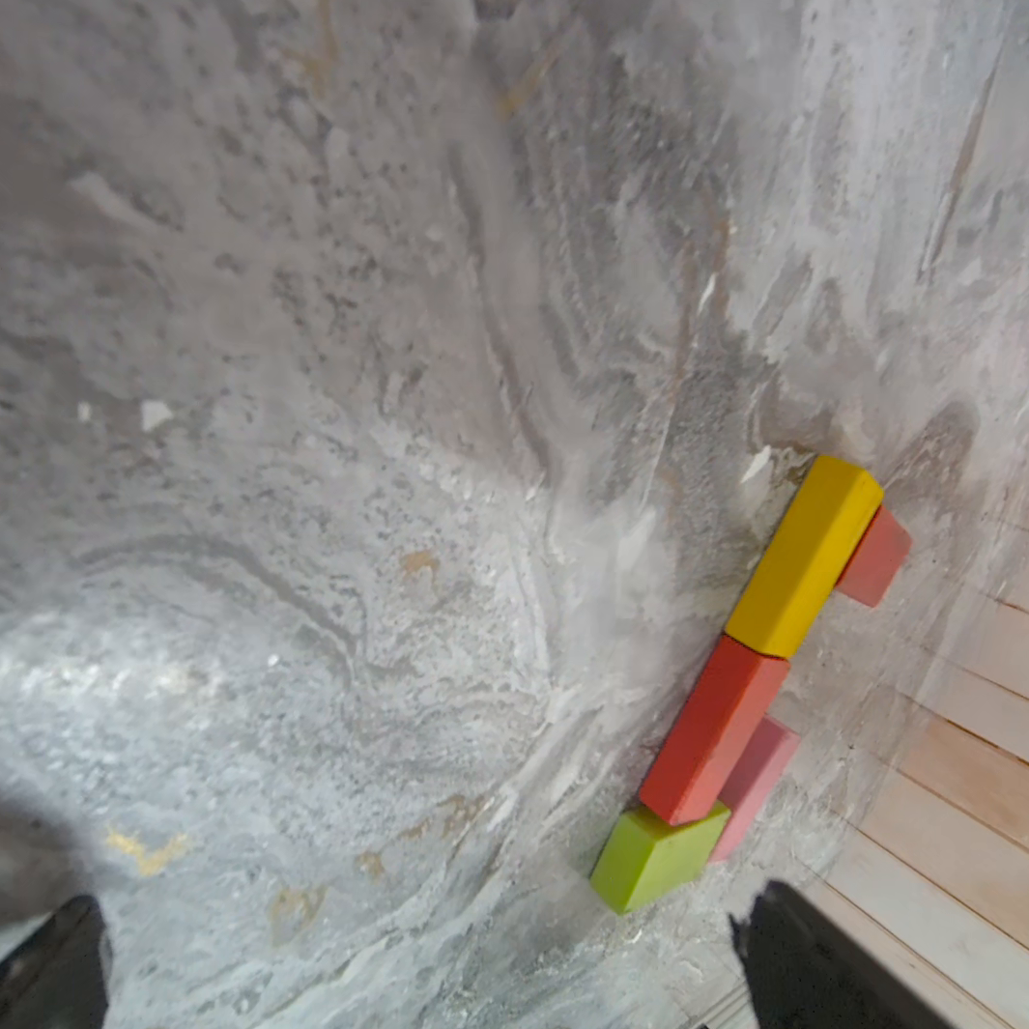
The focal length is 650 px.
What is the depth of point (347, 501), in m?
0.10
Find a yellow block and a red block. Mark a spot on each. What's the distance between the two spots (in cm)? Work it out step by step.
Yellow block: at (803, 557), depth ≈ 19.6 cm
Red block: at (712, 732), depth ≈ 20.8 cm
Offset across the image ≈ 5.7 cm
Depth offset = 20.8 - 19.6 = 1.2 cm
Distance = sqrt(offset across the image^2 + depth offset^2) = sqrt(5.7^2 + 1.2^2) = 5.8 cm
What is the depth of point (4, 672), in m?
0.08
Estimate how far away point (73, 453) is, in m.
0.07
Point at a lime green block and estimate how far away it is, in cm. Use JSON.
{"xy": [658, 857], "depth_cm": 21.9}
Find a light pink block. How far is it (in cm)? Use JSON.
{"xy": [759, 786], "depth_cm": 25.9}
